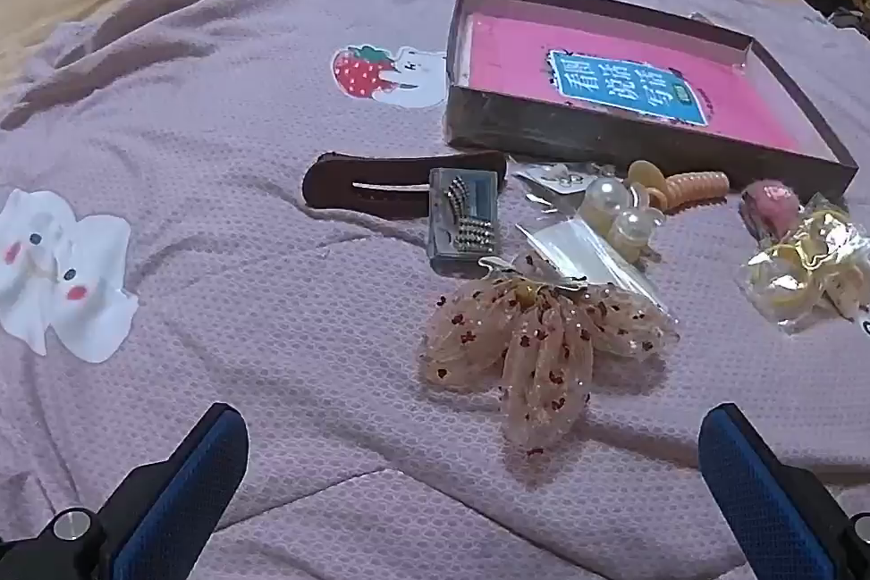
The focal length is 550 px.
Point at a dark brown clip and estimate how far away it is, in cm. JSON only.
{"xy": [372, 181], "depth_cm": 27.7}
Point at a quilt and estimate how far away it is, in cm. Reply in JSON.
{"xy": [256, 121], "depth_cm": 32.7}
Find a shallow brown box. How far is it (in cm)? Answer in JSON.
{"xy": [636, 138], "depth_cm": 32.0}
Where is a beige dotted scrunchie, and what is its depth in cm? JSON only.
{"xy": [542, 340], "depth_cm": 20.2}
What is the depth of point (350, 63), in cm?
38.2
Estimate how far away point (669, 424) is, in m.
0.220
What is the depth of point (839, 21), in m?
1.400
